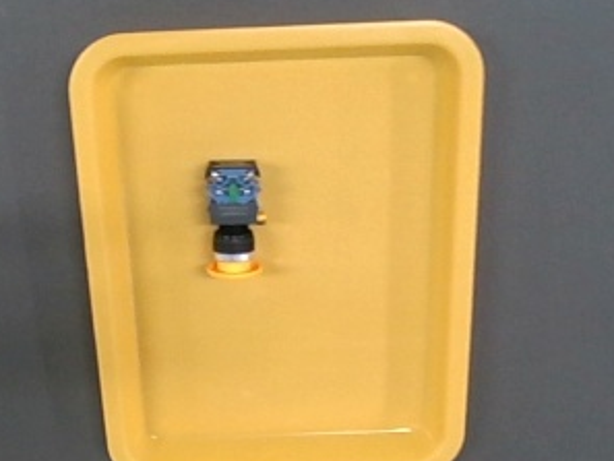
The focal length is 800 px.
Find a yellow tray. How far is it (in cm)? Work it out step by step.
Location: (315, 369)
Edges: (87, 261), (473, 247)
Apparent size = sqrt((473 - 87)^2 + (261 - 247)^2) = 386 px
Real size ≈ 26.5 cm
Depth = focal length * real size / apparent size = 800 * 26.5 / 386 = 54.9 cm
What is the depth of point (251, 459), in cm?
61.0
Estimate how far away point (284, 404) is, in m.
0.61
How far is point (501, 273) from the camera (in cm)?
58.0
